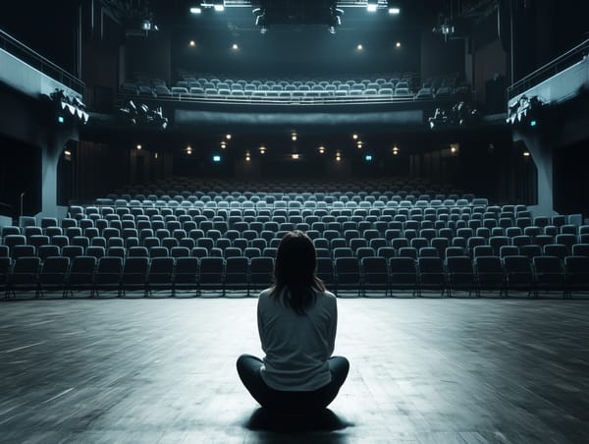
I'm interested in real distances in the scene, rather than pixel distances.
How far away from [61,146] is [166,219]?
4.95 m

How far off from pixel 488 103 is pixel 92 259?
47.2 feet

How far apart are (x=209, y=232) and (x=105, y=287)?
2.53 m

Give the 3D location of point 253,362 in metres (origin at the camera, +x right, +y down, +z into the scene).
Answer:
(-0.19, 0.64, 2.35)

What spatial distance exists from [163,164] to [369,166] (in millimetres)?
8707

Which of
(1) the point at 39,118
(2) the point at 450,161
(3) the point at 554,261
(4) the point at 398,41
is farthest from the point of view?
(4) the point at 398,41

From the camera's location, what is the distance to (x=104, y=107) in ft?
59.3

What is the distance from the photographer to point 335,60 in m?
24.6

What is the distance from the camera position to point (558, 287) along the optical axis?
8773 millimetres

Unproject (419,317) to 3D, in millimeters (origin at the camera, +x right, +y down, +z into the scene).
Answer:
(1495, 1143, 6176)

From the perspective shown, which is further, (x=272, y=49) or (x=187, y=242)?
(x=272, y=49)

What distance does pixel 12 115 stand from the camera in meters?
12.0

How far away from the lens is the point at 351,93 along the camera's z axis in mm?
19703

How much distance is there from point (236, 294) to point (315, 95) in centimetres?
1173

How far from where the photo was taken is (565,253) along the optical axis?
9.38m

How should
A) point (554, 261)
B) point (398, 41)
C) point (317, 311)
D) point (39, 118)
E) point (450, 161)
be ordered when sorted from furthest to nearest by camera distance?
point (398, 41) > point (450, 161) > point (39, 118) > point (554, 261) > point (317, 311)

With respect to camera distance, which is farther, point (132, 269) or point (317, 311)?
point (132, 269)

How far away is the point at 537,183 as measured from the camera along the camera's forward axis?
14898 millimetres

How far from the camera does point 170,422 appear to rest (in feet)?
7.61

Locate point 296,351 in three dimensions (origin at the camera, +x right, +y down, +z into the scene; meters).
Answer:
(0.01, 0.54, 2.16)

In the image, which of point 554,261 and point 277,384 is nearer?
point 277,384

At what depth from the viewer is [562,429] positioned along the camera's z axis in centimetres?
220

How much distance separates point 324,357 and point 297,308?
10.1 inches
